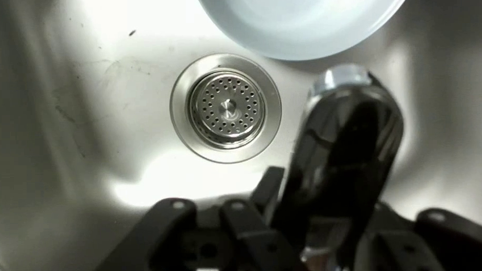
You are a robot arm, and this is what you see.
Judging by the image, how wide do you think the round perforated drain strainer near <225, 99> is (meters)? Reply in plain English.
The real width of the round perforated drain strainer near <225, 99> is roughly 0.078 meters.
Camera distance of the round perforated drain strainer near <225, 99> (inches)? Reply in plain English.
Along the camera's viewing axis, the round perforated drain strainer near <225, 99> is 15.7 inches out.
